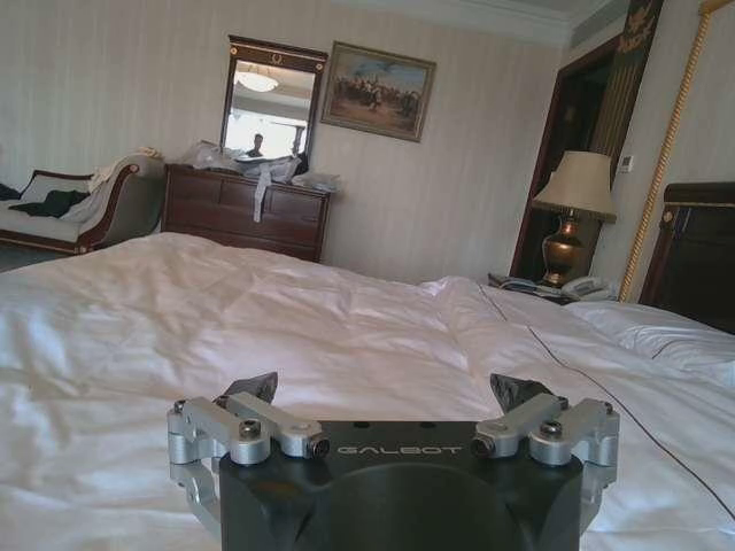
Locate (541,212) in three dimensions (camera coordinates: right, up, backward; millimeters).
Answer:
(1441, 528, -3597)

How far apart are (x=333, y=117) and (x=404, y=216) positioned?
97.2 cm

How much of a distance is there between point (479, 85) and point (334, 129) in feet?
3.918

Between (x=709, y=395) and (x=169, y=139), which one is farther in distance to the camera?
(x=169, y=139)

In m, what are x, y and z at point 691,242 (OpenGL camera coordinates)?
(1.312, 0.143, -1.767)

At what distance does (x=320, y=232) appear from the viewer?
326.8 centimetres

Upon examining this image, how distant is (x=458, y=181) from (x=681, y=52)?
175.1 centimetres

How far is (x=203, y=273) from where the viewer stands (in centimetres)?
130.1

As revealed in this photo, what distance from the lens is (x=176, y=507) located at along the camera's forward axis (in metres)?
0.424

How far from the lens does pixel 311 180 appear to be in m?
3.248

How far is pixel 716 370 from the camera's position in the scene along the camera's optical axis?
1122 millimetres

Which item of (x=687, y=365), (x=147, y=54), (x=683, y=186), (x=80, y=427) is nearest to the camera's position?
(x=80, y=427)

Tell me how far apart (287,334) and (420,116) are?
10.049ft

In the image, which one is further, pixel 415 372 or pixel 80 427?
pixel 415 372

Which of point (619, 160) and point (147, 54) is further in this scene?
point (147, 54)

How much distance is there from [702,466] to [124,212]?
10.897 feet

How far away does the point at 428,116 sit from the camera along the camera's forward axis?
3580 millimetres

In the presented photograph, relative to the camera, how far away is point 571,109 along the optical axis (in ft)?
11.282

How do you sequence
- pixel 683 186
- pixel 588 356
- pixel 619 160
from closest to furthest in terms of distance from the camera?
pixel 588 356, pixel 683 186, pixel 619 160

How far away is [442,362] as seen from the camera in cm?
91.5

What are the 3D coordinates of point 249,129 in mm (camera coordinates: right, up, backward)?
(-883, 1181, -3538)

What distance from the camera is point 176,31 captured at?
11.286 feet

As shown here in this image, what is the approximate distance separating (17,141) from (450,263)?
143.97 inches
